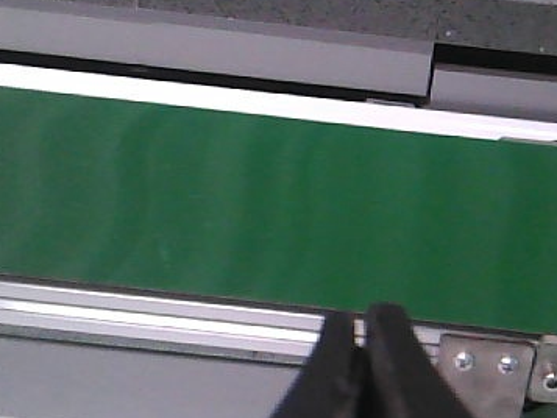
Which is closer to where the photo was taken from, the spot at (242, 74) or the green conveyor belt at pixel (253, 208)?
green conveyor belt at pixel (253, 208)
the spot at (407, 340) further than 3 inches from cam
Answer yes or no.
Yes.
how about the spot at (75, 158), is it farther than 26 inches from the camera
Answer yes or no.
No.
I want to know how far the spot at (11, 304) is from the green conveyor belt at pixel (253, 208). Answer in inches.
3.9
What's the distance from my viewpoint to the spot at (242, 94)? Answer in inches.
23.1
Distance of the spot at (242, 74) relative to the spot at (392, 201)? Answer in inches.
11.4
I want to know how far the spot at (75, 158) is from the spot at (242, 94). Answer in inches.
9.6
